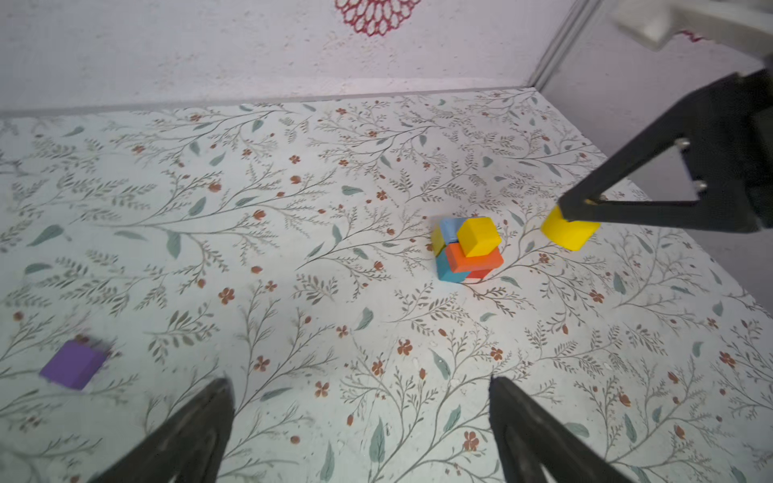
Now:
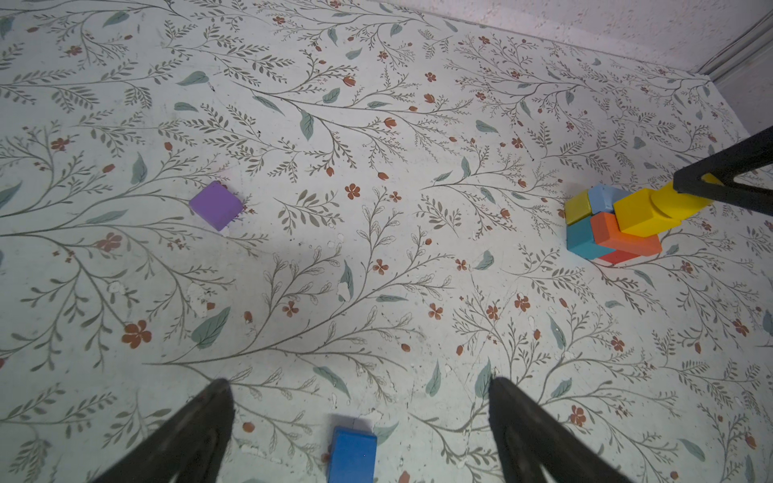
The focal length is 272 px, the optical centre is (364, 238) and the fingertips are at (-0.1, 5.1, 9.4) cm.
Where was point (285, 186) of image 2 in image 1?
[154, 315]
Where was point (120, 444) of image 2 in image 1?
out of view
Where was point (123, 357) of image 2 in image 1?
out of view
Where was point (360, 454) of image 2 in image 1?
out of view
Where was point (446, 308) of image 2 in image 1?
[332, 381]
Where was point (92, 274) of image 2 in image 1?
out of view
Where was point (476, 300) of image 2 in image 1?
[361, 361]
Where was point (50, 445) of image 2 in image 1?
out of view
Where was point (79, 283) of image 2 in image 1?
out of view
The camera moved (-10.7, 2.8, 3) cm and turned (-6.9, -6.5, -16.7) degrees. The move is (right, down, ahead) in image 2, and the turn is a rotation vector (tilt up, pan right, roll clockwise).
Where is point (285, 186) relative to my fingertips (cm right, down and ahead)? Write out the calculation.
Match in image 1: (154, 315)
Lens distortion: small
With the camera's turn undone = (154, 315) rotated by (6.9, 6.5, 16.7) degrees = (194, 223)
Disparity in x = 194 - 285 = -91 px
Pixels from centre = 194 - 364 = -170 px
Depth = (focal length * move right - pixels from centre * move ahead) / disparity = (272 * (-10.7) - (-170) * 3) / (-91) = (-2910.4 - (-510)) / (-91) = -2400.4 / (-91) = 26.4 cm
Right of the camera ≈ -7.7 cm
Down from the camera ≈ -4.7 cm
From the fingertips = (right, down, depth) - fingertips = (-7.7, -4.7, 26.4) - (-0.1, 5.1, 9.4) = (-7.6, -9.8, 17.0) cm
If I closed now, would that point be between the fingertips? no
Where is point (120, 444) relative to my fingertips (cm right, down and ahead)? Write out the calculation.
Match in image 1: out of view, so can't triangulate
Estimated depth ≈ 17.5 cm
Right of the camera ≈ -15.8 cm
Down from the camera ≈ 12.5 cm
From the fingertips = (right, down, depth) - fingertips = (-15.8, 12.5, 17.5) - (-0.1, 5.1, 9.4) = (-15.7, 7.4, 8.1) cm
If I closed now, would that point be between the fingertips? no
